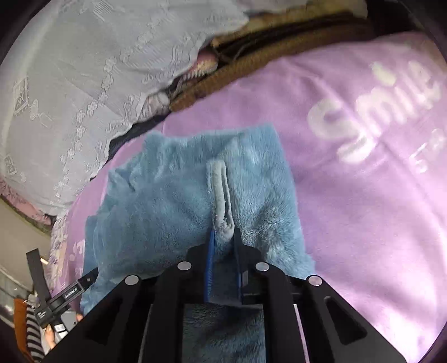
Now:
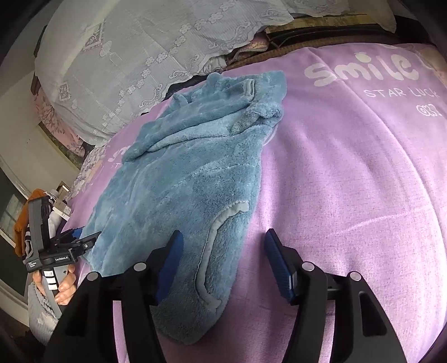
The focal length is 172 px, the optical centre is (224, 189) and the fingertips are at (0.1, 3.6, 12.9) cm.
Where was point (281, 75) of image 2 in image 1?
[272, 138]
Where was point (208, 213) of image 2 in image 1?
out of view
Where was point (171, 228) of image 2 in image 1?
out of view
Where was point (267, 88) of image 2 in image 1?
[259, 188]
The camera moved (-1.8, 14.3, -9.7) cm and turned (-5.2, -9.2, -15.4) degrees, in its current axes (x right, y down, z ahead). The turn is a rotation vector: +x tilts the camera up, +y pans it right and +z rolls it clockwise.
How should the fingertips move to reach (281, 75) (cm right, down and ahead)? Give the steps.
Same point in image 1: (272, 138)
Lens distortion: too large to triangulate
Estimated depth ≈ 23.2 cm
Right of the camera ≈ 9.5 cm
Down from the camera ≈ -19.3 cm
Offset = (right, down, depth) - fingertips = (9.5, -19.3, 23.2) - (0.1, 3.6, 12.9) = (9.4, -22.9, 10.3) cm
Between the fingers? no
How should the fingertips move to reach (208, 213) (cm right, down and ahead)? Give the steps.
Same point in image 1: out of view, so can't triangulate
Estimated depth ≈ 13.2 cm
Right of the camera = (x - centre x) × depth / focal length = (208 - 224) × 13.2 / 172 = -1.2 cm
Down from the camera = (y - centre y) × depth / focal length = (213 - 189) × 13.2 / 172 = 1.8 cm
Offset = (right, down, depth) - fingertips = (-1.2, 1.8, 13.2) - (0.1, 3.6, 12.9) = (-1.3, -1.8, 0.3) cm
Between the fingers? maybe
